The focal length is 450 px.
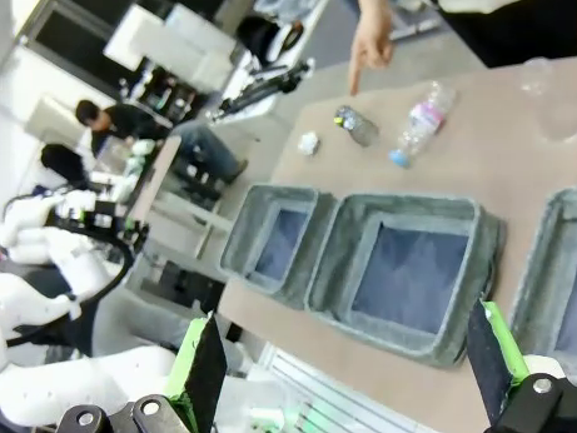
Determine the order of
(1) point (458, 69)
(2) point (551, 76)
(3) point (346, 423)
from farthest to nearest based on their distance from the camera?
1. (1) point (458, 69)
2. (3) point (346, 423)
3. (2) point (551, 76)

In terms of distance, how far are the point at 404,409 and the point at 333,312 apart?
18.9 centimetres

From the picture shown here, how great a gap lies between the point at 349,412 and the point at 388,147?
0.46m

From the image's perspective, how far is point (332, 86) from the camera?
7.746ft

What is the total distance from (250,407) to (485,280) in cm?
61.4

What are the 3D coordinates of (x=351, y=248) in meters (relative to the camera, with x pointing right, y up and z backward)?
(0.095, -0.049, -0.698)

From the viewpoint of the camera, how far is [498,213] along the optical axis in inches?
21.49

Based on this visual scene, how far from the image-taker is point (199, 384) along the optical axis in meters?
0.12

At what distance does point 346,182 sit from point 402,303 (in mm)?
248

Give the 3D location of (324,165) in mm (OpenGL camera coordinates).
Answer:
(64, 90, -816)

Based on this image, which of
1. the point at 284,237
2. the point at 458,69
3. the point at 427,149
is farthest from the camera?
the point at 458,69

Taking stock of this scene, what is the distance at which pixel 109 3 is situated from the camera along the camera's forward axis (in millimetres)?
3497

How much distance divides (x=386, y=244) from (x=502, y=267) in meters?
0.18

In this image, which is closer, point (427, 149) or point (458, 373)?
point (458, 373)

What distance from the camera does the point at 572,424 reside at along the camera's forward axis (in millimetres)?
82

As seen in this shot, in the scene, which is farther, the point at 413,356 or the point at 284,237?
the point at 284,237

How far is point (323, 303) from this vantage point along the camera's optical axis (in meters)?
0.70

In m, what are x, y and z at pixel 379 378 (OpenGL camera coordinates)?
(0.120, -0.221, -0.588)

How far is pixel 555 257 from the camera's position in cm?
46.3

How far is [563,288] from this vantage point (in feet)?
1.46

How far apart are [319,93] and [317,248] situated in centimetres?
183.1

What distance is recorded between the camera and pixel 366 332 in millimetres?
622

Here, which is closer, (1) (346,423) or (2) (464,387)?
(2) (464,387)
